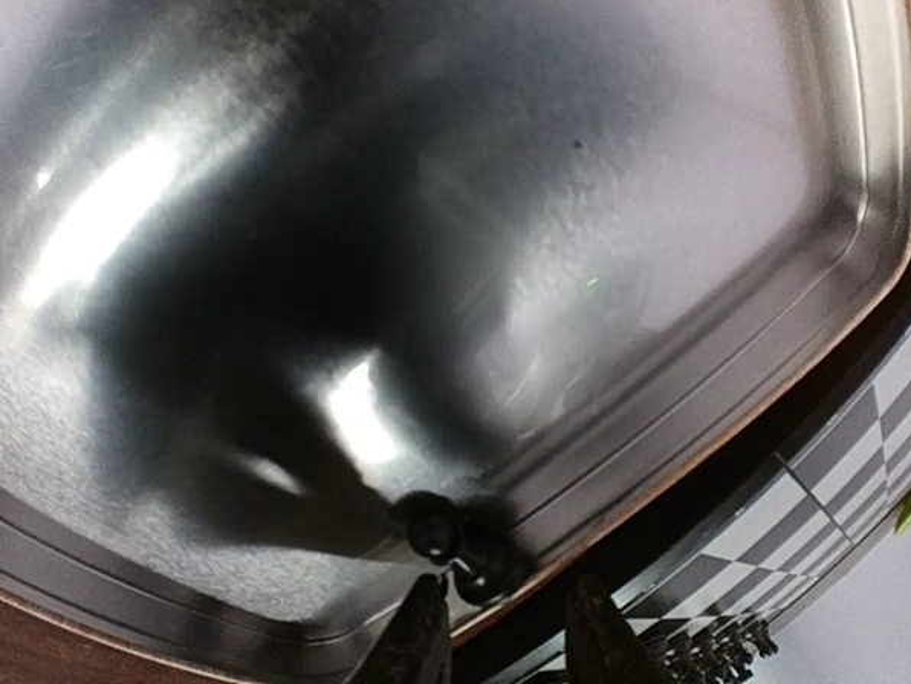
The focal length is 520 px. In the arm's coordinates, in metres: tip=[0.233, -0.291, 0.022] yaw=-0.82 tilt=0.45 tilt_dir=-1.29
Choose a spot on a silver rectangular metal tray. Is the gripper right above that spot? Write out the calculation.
Silver rectangular metal tray: pixel (463, 225)
Where the gripper would land: (504, 589)
Error right in the picture ≈ 0.000 m
Error up in the picture ≈ 0.071 m
Picture right, in the arm's axes = (cos(yaw), sin(yaw)) = (cos(-0.82), sin(-0.82)) = (0.682, -0.731)
Picture up, in the arm's axes = (-sin(yaw), cos(yaw)) = (0.731, 0.682)
Move = error right · picture right + error up · picture up = 0.000 · (0.682, -0.731) + 0.071 · (0.731, 0.682) = (0.052, 0.048) m
New position = tip + move = (0.233, -0.291) + (0.052, 0.048) = (0.285, -0.243) m
Distance to move = √(0.052² + 0.048²) = 0.071 m
Lined up (within 0.02 m)? 0.071 ≥ 0.02, so no
